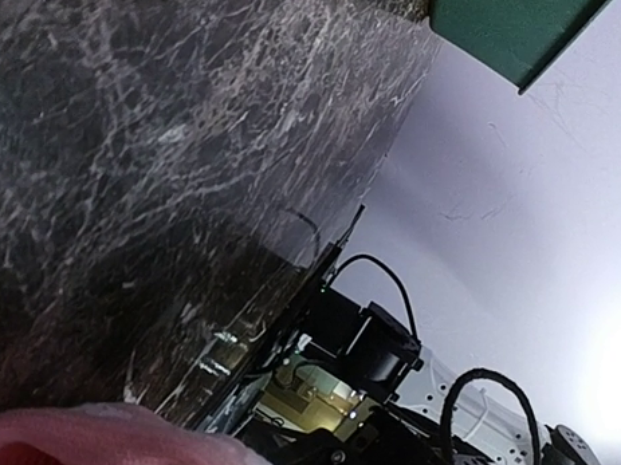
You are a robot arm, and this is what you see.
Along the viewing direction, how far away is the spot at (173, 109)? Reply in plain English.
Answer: Around 8.5cm.
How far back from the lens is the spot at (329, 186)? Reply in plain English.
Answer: Somewhere near 30.5cm.
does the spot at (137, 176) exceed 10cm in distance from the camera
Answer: no
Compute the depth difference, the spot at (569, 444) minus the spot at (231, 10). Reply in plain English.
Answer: 34.6cm, approximately.
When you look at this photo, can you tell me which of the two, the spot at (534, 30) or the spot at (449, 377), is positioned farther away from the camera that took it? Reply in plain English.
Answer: The spot at (449, 377) is further away.
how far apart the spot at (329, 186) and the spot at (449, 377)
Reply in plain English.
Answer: The distance is about 30.2cm.
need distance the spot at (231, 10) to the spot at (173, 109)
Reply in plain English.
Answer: I'd say 2.3cm.
